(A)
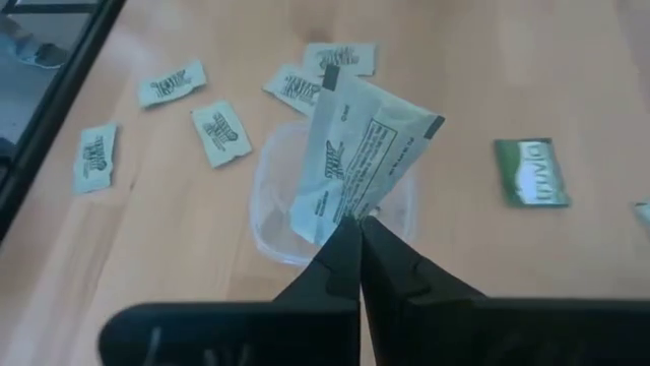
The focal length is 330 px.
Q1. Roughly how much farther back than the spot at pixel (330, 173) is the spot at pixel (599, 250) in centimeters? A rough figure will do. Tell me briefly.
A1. About 8 cm further away.

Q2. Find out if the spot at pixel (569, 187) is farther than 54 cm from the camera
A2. No

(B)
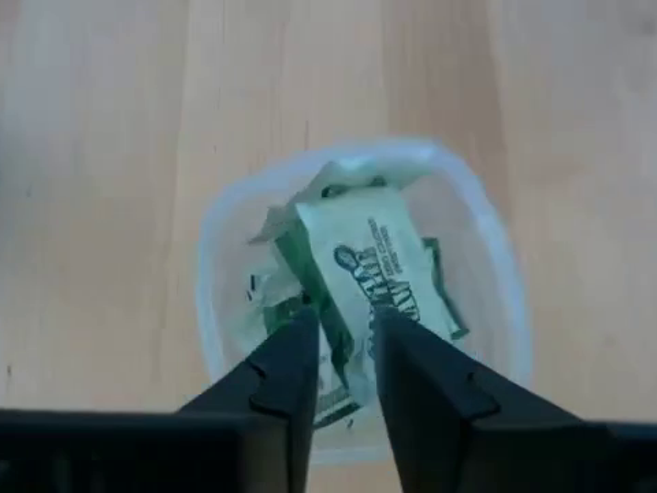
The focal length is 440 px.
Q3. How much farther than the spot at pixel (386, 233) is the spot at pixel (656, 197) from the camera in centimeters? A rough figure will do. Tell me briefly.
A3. Approximately 6 cm.

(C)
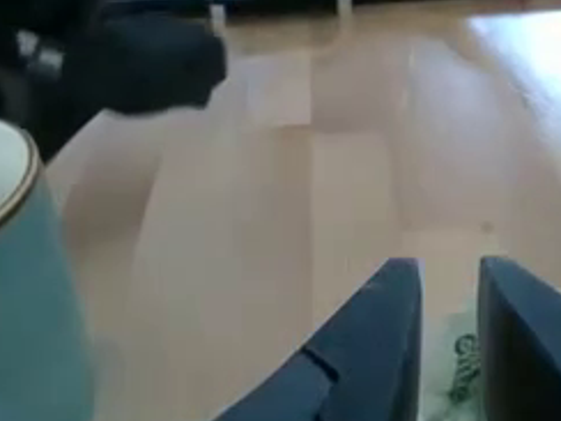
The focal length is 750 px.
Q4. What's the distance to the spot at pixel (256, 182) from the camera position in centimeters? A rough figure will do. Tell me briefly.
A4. Roughly 44 cm.

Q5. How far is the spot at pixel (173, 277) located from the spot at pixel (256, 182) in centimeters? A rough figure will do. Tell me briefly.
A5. Somewhere around 8 cm.

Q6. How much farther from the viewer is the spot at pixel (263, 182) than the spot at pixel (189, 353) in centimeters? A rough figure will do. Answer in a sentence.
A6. Depth difference is 10 cm.

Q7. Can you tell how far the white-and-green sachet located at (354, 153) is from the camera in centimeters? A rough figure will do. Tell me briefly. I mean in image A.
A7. Somewhere near 11 cm.

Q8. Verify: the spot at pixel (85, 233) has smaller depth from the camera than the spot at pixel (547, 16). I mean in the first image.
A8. Yes

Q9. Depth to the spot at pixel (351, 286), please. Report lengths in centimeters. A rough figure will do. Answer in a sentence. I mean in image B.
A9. It's roughly 12 cm from the lens.

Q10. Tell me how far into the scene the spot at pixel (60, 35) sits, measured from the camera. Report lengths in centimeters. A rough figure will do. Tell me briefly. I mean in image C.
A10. 34 cm or so.

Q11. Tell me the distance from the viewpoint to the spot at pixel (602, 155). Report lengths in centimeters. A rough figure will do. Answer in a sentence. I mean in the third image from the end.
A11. I'd say 22 cm.

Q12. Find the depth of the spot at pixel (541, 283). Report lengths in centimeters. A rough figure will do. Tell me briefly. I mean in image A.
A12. 20 cm from the camera.

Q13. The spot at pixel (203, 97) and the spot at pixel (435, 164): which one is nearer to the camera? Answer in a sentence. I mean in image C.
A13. That's the spot at pixel (203, 97).

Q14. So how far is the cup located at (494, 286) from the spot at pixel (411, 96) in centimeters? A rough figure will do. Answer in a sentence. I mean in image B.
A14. I get 11 cm.

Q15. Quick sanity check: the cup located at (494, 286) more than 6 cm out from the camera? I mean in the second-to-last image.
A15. Yes

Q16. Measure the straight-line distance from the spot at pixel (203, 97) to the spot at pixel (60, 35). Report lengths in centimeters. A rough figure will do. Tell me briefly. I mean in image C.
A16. Looks like 7 cm.

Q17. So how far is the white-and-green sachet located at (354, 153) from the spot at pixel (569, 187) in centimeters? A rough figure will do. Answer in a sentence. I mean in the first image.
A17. It's about 18 cm.

